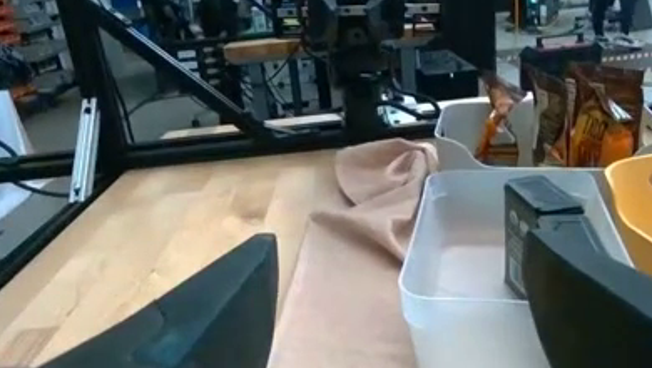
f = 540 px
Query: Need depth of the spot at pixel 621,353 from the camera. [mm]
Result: Roughly 73 mm.
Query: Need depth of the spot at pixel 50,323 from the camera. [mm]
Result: Roughly 437 mm.
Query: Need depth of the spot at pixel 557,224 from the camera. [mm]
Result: Roughly 300 mm.
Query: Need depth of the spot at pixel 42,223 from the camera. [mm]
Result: Roughly 641 mm.
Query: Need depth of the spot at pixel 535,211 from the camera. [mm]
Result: Roughly 320 mm.
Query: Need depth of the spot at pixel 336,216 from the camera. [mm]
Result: Roughly 513 mm.
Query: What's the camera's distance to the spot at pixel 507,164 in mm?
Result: 534 mm from the camera.
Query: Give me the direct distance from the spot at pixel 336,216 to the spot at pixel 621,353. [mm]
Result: Roughly 441 mm.
